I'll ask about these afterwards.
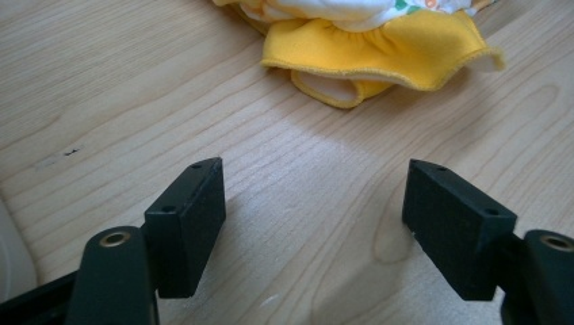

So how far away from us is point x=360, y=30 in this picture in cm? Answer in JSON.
{"value_cm": 12.0}
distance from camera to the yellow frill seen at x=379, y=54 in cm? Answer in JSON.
{"value_cm": 12.0}
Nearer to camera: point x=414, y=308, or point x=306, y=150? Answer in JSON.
{"value": "point x=414, y=308"}
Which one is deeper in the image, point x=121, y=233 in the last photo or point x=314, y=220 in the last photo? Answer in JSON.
{"value": "point x=314, y=220 in the last photo"}
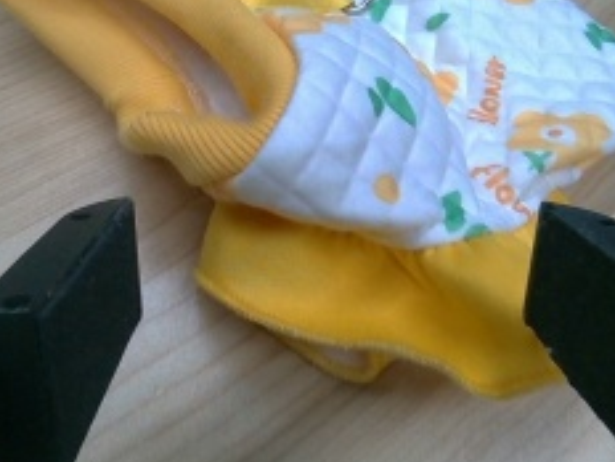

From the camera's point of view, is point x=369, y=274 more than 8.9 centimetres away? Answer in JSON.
{"value": true}
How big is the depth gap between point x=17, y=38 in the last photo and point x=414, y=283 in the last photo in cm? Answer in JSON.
{"value_cm": 3.6}
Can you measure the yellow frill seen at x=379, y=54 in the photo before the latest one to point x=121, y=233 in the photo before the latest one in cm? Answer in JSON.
{"value_cm": 11.1}
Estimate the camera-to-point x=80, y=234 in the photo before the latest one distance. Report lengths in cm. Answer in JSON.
{"value_cm": 10.2}
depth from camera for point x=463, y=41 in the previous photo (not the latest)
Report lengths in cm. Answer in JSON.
{"value_cm": 10.3}
